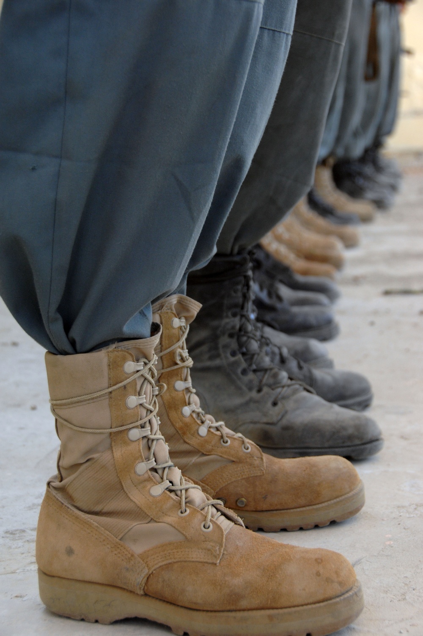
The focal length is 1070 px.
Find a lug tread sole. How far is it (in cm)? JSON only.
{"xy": [306, 514], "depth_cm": 112.3}
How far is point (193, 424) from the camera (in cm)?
110.2
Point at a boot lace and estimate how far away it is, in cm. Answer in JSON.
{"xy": [148, 433], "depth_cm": 99.2}
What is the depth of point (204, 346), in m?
1.297
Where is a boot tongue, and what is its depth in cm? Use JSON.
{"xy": [147, 390], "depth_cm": 99.6}
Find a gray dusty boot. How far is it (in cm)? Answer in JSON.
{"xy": [259, 379], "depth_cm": 128.0}
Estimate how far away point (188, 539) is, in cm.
97.1
